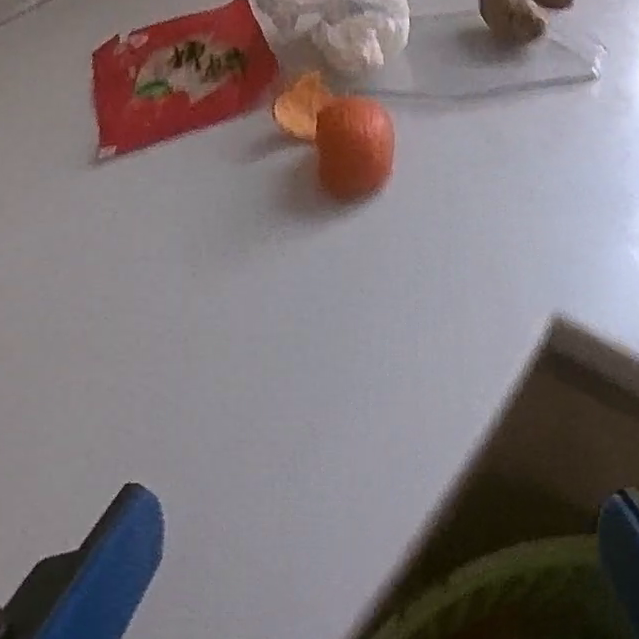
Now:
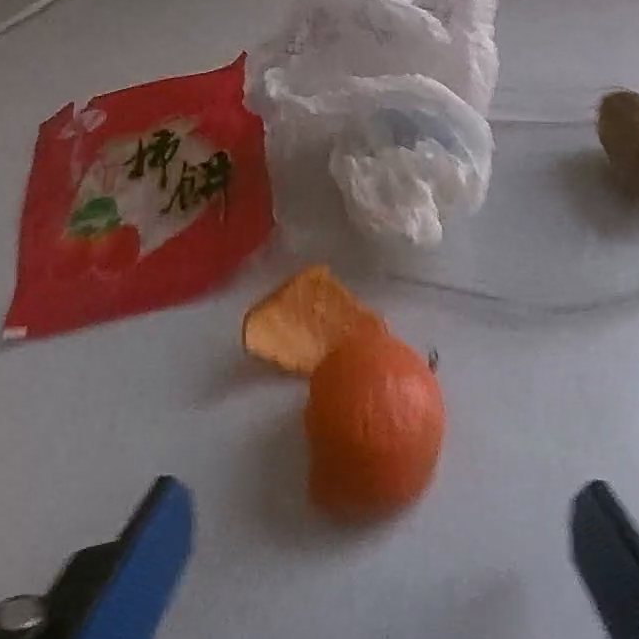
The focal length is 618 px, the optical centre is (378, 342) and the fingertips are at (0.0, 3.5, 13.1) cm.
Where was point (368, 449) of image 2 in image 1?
[352, 147]
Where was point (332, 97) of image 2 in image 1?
out of view
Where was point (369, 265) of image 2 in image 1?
[341, 86]
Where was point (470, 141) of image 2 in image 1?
[396, 10]
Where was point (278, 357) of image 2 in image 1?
[293, 130]
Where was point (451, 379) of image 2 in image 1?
[397, 122]
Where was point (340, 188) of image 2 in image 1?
[320, 46]
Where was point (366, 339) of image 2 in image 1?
[345, 96]
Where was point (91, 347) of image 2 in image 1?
[164, 150]
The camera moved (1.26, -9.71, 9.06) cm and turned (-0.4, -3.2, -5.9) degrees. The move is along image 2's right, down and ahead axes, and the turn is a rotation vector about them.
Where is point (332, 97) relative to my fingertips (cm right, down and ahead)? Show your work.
In image 1: out of view, so can't triangulate
Estimated depth: about 16.5 cm
Right of the camera: about -1.3 cm
Down from the camera: about -6.9 cm
Offset = (right, down, depth) - fingertips = (-1.3, -6.9, 16.5) - (0.0, 3.5, 13.1) = (-1.3, -10.4, 3.4) cm
Between the fingers? no
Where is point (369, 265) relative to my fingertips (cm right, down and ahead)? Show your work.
In image 1: (341, 86)
Lens distortion: too large to triangulate
Estimated depth: about 17.8 cm
Right of the camera = (x - centre x) * depth / focal length = (369 - 378) * 17.8 / 618 = -0.3 cm
Down from the camera = (y - centre y) * depth / focal length = (265 - 342) * 17.8 / 618 = -2.2 cm
Offset = (right, down, depth) - fingertips = (-0.3, -2.2, 17.8) - (0.0, 3.5, 13.1) = (-0.3, -5.7, 4.7) cm
Between the fingers? no
